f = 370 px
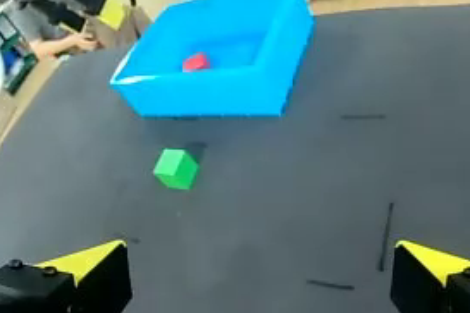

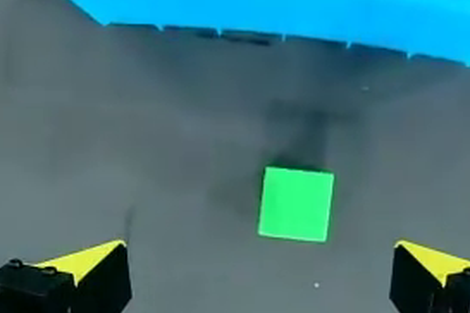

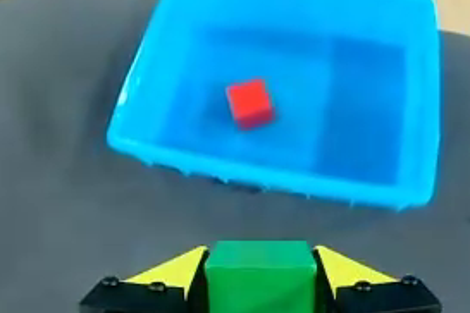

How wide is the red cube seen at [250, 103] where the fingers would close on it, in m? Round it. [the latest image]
0.03 metres.

